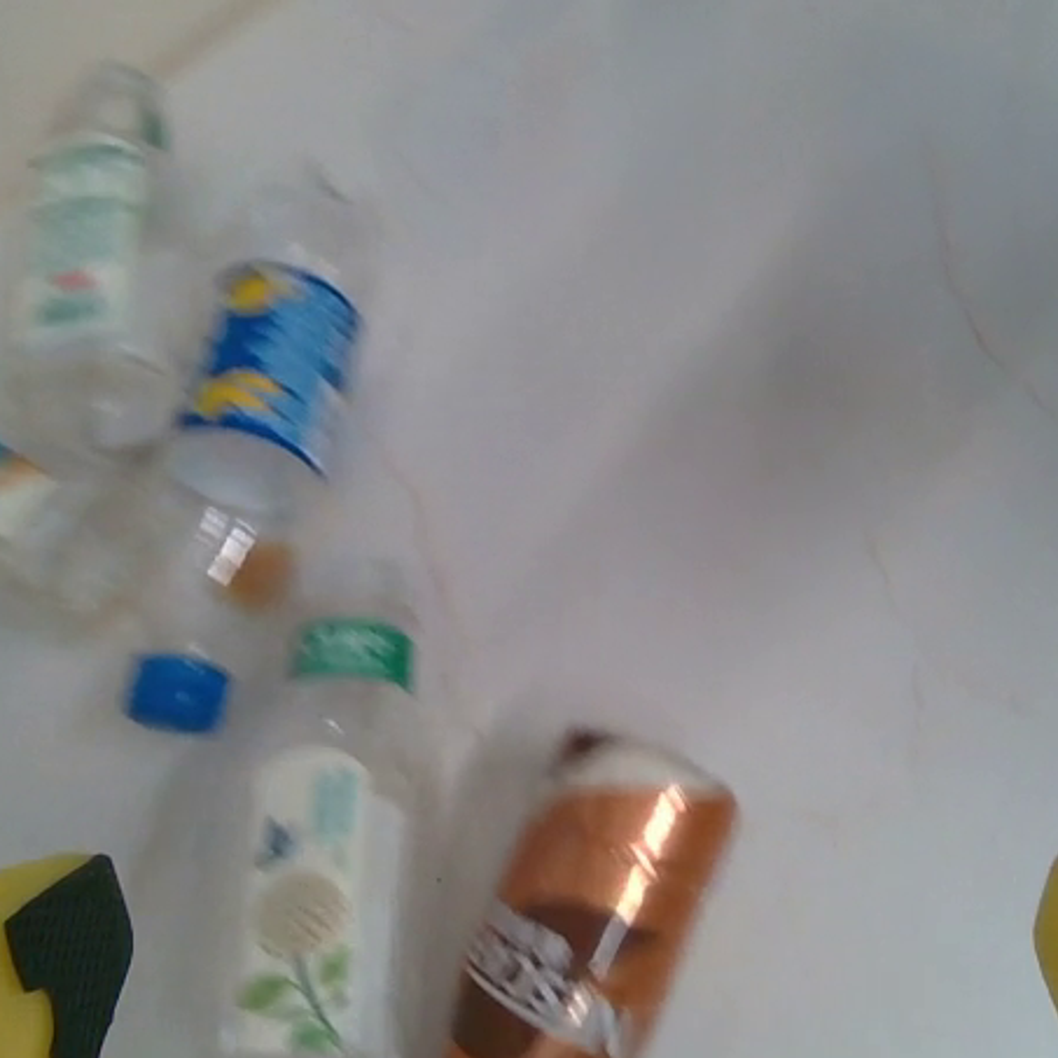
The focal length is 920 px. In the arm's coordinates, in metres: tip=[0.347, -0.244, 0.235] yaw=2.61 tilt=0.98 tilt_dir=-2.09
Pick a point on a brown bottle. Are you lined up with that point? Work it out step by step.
Brown bottle: pixel (575, 937)
Where the gripper would land, going straight down: (601, 1014)
Offset right in the image ≈ -0.007 m
Offset up in the image ≈ 0.017 m
Image right, in the arm's axes = (cos(yaw), sin(yaw)) = (cos(2.61), sin(2.61)) = (-0.862, 0.507)
Image up, in the arm's axes = (-sin(yaw), cos(yaw)) = (-0.507, -0.862)
Move = offset right × image right + offset up × image up = -0.007 × (-0.862, 0.507) + 0.017 × (-0.507, -0.862) = (-0.003, -0.018) m
Goal = tip + move = (0.347, -0.244) + (-0.003, -0.018) = (0.344, -0.262) m
Length of the move = √((-0.003)² + (-0.018)²) = 0.018 m
Lined up (within 0.02 m)? 0.018 < 0.02, so yes
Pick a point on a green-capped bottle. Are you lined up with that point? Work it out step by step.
Green-capped bottle: pixel (318, 888)
Where the gripper would land, going straight down: (601, 1014)
Offset right in the image ≈ -0.073 m
Offset up in the image ≈ 0.030 m
Image right, in the arm's axes = (cos(yaw), sin(yaw)) = (cos(2.61), sin(2.61)) = (-0.862, 0.507)
Image up, in the arm's axes = (-sin(yaw), cos(yaw)) = (-0.507, -0.862)
Move = offset right × image right + offset up × image up = -0.073 × (-0.862, 0.507) + 0.030 × (-0.507, -0.862) = (0.048, -0.063) m
Goal = tip + move = (0.347, -0.244) + (0.048, -0.063) = (0.395, -0.307) m
Length of the move = √(0.048² + (-0.063)²) = 0.079 m
Lined up (within 0.02 m)? 0.079 ≥ 0.02, so no
